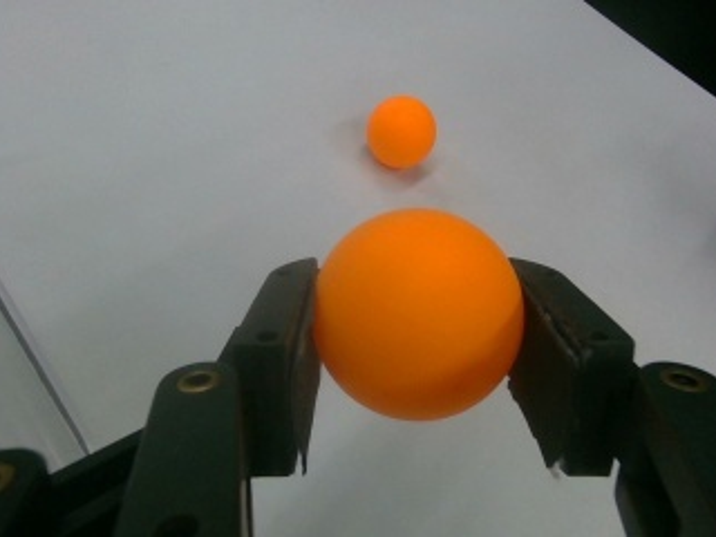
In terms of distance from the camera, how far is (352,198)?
270 millimetres

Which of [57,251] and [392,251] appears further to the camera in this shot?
[57,251]

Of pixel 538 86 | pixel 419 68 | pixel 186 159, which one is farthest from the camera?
pixel 538 86

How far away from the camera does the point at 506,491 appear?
0.670ft

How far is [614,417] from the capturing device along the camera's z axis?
0.231 feet

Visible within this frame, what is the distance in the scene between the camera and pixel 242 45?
1.030 feet

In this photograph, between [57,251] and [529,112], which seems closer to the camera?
[57,251]

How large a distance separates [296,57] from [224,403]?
30.4cm

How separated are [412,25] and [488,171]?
15.4 cm

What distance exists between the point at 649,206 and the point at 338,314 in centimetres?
33.7

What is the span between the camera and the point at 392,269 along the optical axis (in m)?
0.070

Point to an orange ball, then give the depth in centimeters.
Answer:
(415,312), 6.7 centimeters

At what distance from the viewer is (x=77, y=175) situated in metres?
0.231

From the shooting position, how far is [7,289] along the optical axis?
194mm

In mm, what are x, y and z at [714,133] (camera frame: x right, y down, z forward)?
(315, -120, 421)

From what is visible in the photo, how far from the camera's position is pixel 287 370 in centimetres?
7.3

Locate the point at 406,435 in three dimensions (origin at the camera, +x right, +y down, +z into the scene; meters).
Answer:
(0.021, 0.071, 0.206)

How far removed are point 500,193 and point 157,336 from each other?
21.5cm
